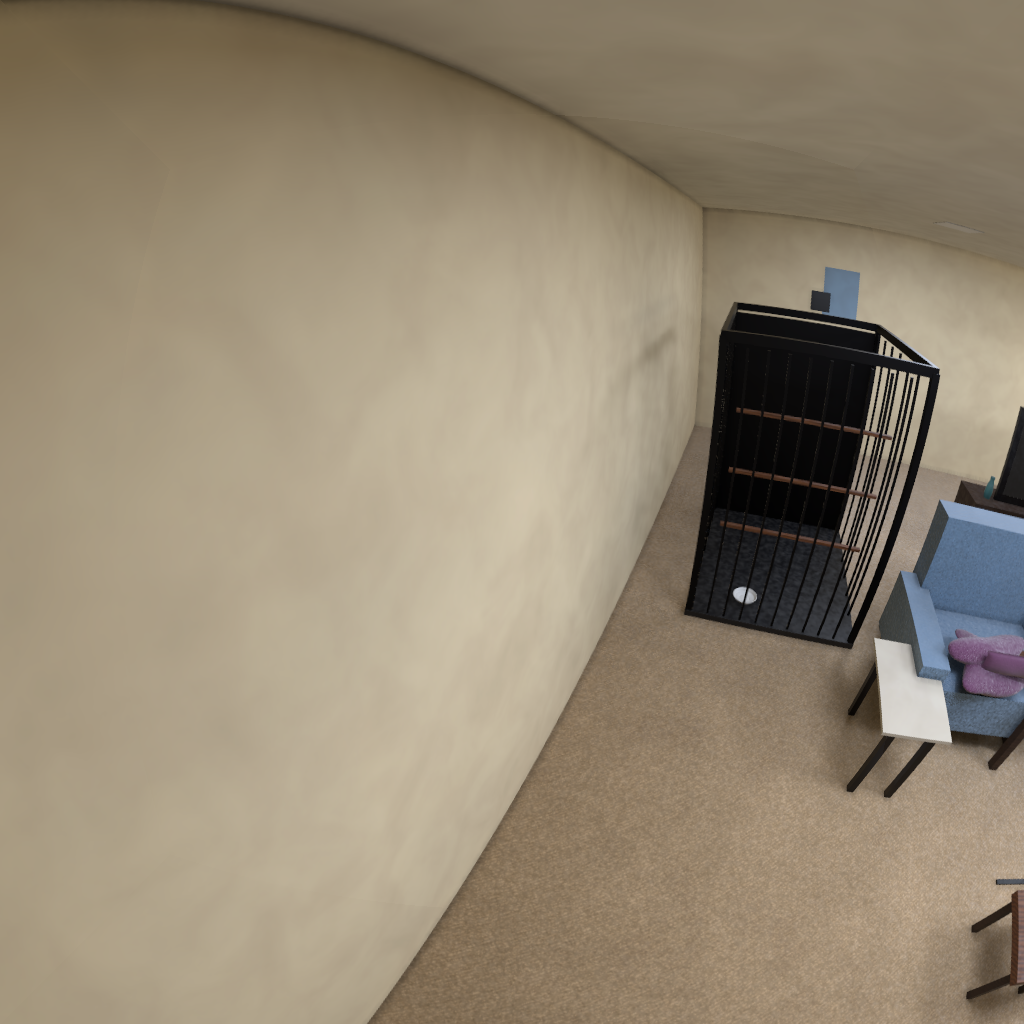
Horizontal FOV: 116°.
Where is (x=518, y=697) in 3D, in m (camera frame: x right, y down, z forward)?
(0.027, 0.771, 2.009)

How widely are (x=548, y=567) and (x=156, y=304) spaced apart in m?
1.719

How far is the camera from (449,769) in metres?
1.536

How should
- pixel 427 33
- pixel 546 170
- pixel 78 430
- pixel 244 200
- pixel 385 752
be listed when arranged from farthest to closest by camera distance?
pixel 546 170 > pixel 385 752 > pixel 427 33 > pixel 244 200 > pixel 78 430

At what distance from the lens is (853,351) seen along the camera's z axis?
2.080m

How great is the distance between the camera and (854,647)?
2.838 metres

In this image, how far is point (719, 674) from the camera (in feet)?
9.317

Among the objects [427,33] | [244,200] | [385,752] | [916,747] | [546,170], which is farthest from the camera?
[916,747]

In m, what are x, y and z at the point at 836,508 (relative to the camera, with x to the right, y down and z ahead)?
(2.891, -0.031, 3.877)

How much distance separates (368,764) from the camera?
1116 millimetres

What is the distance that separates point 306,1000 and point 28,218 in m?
1.888

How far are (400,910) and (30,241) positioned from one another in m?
2.010

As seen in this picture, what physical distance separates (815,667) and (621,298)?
8.336 feet

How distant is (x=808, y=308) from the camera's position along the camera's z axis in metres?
4.966

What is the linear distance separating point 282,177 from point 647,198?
2.665 meters

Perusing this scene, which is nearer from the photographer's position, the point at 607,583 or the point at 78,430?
the point at 78,430

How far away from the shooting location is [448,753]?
1.509 metres

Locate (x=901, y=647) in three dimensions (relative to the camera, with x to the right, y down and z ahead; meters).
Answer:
(2.087, 0.726, 2.085)

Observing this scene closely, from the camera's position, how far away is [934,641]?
77.61 inches

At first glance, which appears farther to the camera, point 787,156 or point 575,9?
point 787,156

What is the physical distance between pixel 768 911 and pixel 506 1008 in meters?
1.197

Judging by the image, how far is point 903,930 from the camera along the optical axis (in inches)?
48.37

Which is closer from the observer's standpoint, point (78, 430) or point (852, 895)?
point (78, 430)
